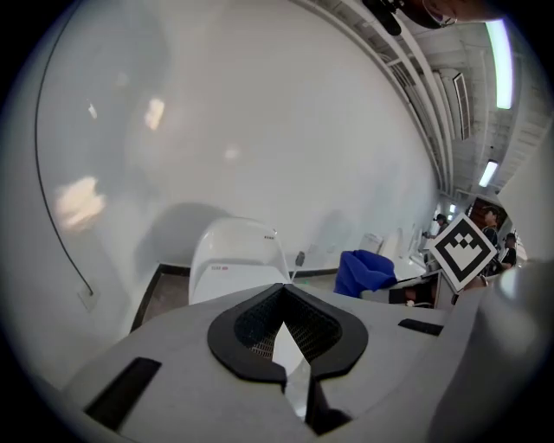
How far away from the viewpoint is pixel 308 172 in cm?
91.6

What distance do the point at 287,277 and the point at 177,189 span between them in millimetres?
810

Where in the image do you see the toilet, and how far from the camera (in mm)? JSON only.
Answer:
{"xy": [235, 258], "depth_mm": 577}

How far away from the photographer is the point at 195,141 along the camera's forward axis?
0.607 m

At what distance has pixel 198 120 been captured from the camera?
56.6 cm

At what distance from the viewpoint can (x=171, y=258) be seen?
0.776 metres

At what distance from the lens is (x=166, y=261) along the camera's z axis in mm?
767

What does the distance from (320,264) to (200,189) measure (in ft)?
4.272

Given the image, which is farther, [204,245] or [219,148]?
[219,148]

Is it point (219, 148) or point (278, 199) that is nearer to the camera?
point (219, 148)

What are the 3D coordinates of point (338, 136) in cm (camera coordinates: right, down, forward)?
(46.0, -66.6, 87.9)

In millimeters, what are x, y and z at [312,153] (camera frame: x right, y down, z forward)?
(233, -484, 871)

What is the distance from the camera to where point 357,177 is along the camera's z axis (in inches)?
42.85

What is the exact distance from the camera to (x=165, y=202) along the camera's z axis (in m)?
0.660

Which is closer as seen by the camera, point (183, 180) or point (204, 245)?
point (204, 245)

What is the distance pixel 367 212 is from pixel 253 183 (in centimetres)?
124.6

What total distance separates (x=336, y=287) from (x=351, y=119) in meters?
1.258

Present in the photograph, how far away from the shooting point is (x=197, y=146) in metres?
0.625
